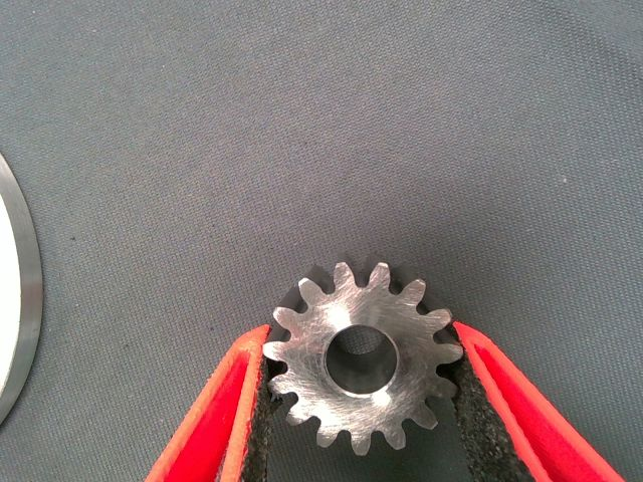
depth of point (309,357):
8.0 centimetres
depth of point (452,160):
10.4 centimetres
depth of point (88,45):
10.6 centimetres
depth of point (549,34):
10.2 centimetres
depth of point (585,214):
10.4 centimetres
